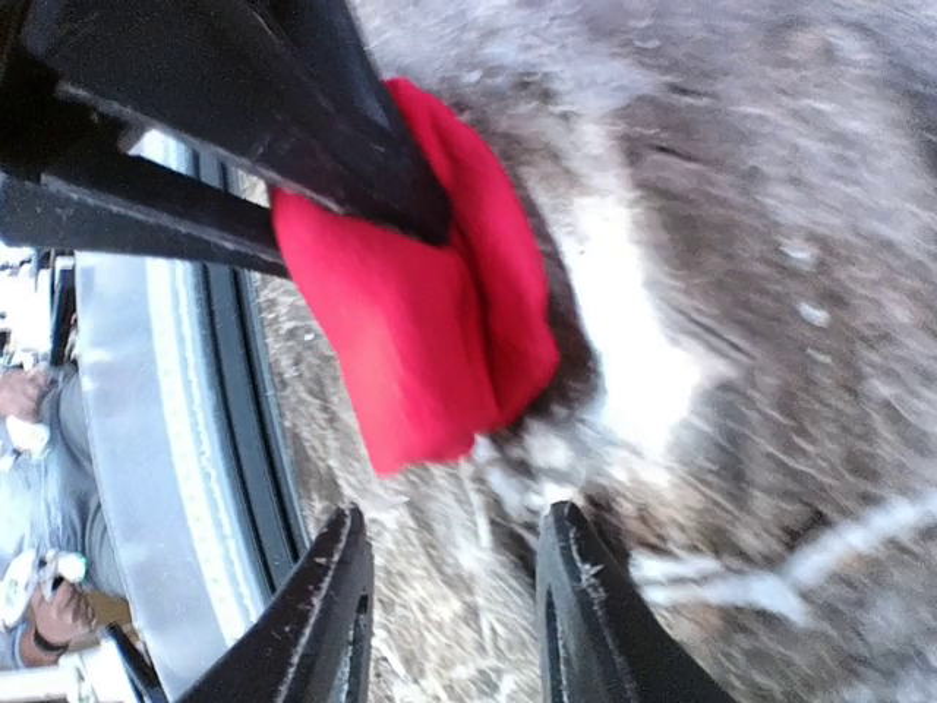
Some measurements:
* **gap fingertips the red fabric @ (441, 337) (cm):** 3
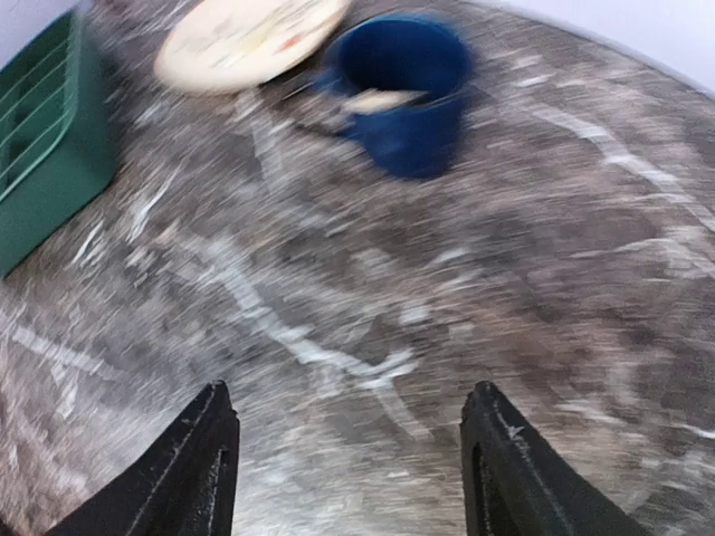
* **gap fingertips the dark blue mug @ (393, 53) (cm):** 22
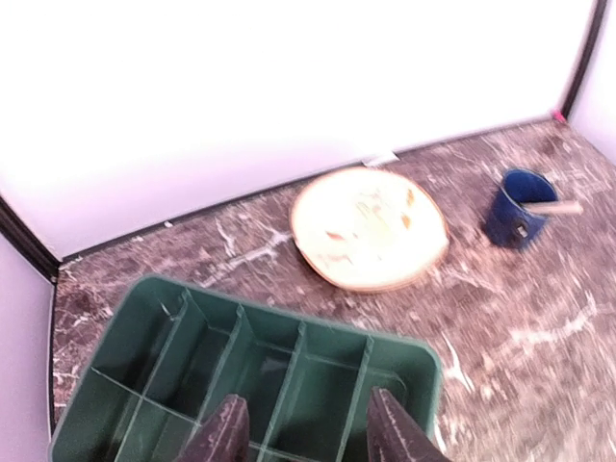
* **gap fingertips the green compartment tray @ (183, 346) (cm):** 26
